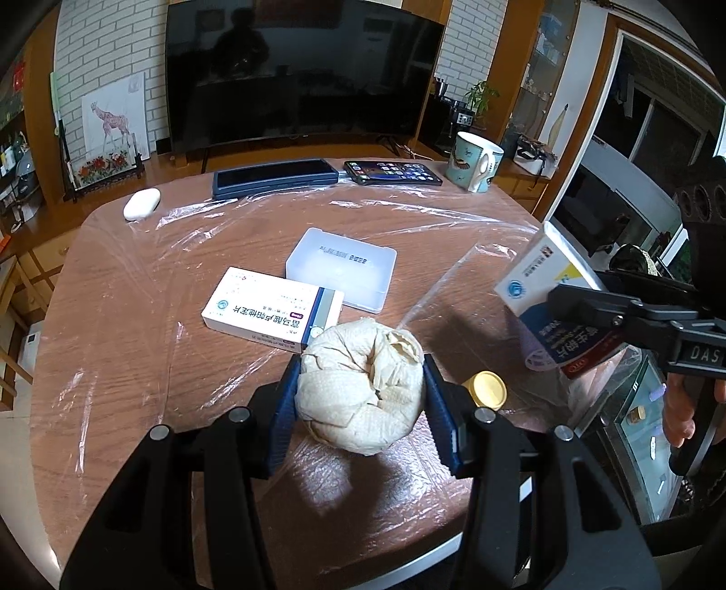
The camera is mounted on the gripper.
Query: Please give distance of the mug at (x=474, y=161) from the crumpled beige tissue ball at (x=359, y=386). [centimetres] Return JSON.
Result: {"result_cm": 40.4}
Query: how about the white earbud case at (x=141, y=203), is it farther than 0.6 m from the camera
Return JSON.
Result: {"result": false}
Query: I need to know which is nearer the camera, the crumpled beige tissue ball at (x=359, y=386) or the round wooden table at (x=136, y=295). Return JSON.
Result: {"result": "crumpled beige tissue ball"}
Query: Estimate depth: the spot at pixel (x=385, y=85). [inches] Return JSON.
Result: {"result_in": 40.5}
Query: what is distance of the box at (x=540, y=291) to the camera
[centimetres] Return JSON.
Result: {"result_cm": 12.0}
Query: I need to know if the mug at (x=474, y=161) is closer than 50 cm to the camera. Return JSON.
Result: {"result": true}
